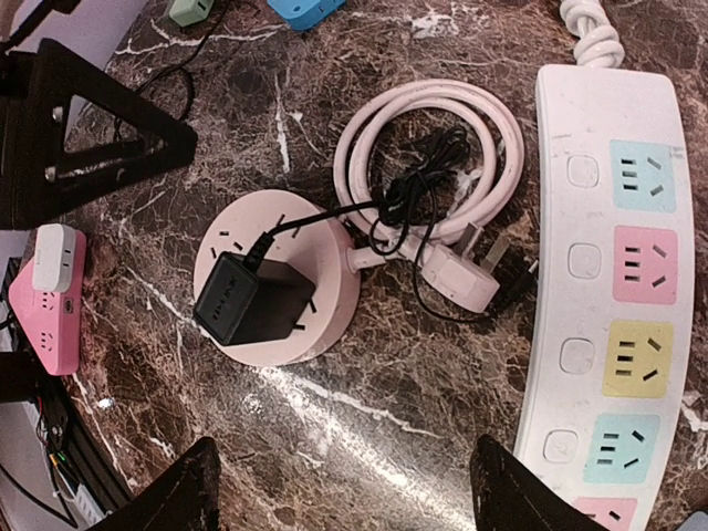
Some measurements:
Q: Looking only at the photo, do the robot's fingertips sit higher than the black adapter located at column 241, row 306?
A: No.
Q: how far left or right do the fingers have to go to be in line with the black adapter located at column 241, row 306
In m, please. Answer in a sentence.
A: Measured sideways from the fingers, the position of the black adapter located at column 241, row 306 is 0.042 m to the left.
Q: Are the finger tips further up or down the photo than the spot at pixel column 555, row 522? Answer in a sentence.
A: In the photo, the finger tips appear further up.
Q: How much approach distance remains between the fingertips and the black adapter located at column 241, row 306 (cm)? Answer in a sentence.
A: Along the gripper's pointing direction, the black adapter located at column 241, row 306 lies ahead of the fingertips by 6.5 cm.
